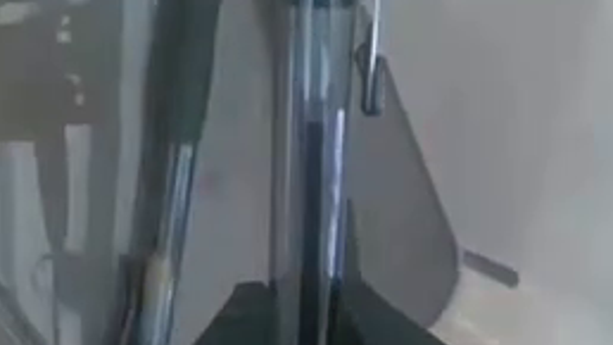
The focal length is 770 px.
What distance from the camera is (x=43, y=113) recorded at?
0.172 metres

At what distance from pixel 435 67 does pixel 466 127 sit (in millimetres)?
23

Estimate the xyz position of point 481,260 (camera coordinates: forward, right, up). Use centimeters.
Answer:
(26.2, 5.6, -2.9)

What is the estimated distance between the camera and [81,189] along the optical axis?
0.180 m

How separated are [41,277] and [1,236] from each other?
1.4 centimetres

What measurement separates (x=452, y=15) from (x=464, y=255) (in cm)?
7.6

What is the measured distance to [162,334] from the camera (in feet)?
0.635

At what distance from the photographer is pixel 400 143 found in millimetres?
234

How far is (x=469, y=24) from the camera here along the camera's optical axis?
23.8 cm

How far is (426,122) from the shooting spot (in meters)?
0.238

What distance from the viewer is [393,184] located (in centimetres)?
23.6

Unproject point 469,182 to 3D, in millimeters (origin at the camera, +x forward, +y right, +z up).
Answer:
(252, 50, -3)

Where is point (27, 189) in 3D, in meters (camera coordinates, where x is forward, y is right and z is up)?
(0.174, -0.065, -0.004)

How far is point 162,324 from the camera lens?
0.633 ft

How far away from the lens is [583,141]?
10.72 inches

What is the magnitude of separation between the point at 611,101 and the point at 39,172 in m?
0.193
